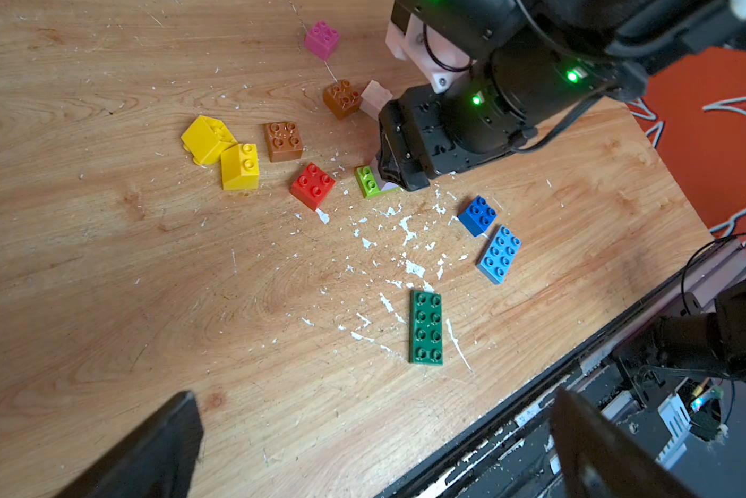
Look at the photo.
Question: What's the hand-relative offset to the pink brick @ [322, 39]?
[a] 6.0 centimeters right, 6.1 centimeters down, 40.6 centimeters forward [b] 6.0 centimeters left, 6.1 centimeters up, 40.6 centimeters forward [c] 6.0 centimeters right, 6.1 centimeters up, 40.6 centimeters forward [d] 6.0 centimeters left, 6.1 centimeters down, 40.6 centimeters forward
Answer: b

Question: Left or right: which way must the jaws travel to line up with the blue brick @ [477, 215]?
[a] left [b] right
Answer: b

Question: How much space is there between your fingertips and the red brick @ [313, 183]?
[a] 27.6 centimeters [b] 87.7 centimeters [c] 40.6 centimeters [d] 59.7 centimeters
Answer: a

Question: is the green plate @ [426, 328] more right than the gripper fingers
[a] No [b] Yes
Answer: b

Question: how far in front of the tool tip is the green plate @ [426, 328], along the approach
[a] 19.9 centimeters [b] 12.9 centimeters
Answer: a

Question: How far is the light blue plate @ [500, 253] laterally from where the fingertips are?
[a] 15.1 centimeters right [b] 15.1 centimeters left
Answer: a

